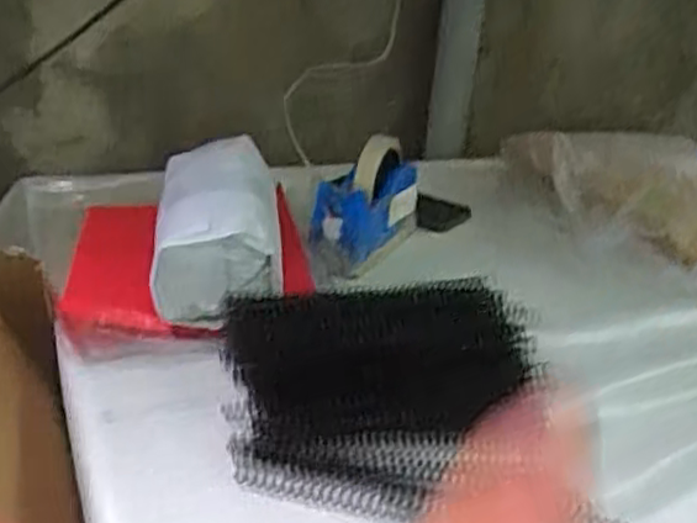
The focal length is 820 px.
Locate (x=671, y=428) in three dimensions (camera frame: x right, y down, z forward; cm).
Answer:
(24.6, 12.7, 62.0)

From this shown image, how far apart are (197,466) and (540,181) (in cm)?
60.3

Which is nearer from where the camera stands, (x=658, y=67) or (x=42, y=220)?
(x=42, y=220)

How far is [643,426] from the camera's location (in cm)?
61.8

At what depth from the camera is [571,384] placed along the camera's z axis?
2.064 ft

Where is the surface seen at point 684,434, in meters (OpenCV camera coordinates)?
(0.254, 0.131, 0.617)

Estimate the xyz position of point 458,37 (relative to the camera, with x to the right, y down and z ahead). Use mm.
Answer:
(159, -325, 1185)

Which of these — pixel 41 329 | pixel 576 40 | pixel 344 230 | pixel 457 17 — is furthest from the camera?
pixel 576 40

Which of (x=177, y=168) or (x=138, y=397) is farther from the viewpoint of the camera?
(x=177, y=168)

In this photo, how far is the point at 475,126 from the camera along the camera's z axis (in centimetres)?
130.8

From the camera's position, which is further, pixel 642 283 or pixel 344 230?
pixel 642 283

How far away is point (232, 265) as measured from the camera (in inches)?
25.93

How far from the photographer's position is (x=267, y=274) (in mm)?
675

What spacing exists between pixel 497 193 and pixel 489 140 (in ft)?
1.060

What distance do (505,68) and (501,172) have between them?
270 mm

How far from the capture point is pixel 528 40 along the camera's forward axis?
1.242 m

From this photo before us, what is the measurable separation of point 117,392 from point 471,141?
0.877m

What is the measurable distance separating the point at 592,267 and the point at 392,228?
218 mm

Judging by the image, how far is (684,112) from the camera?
1448mm

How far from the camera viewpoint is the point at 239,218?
0.623 m

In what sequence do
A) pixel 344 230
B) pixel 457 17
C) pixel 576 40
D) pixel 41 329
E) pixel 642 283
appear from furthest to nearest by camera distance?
pixel 576 40
pixel 457 17
pixel 642 283
pixel 344 230
pixel 41 329

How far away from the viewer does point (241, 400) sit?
58.5 centimetres

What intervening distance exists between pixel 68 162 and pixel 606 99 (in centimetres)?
89.6
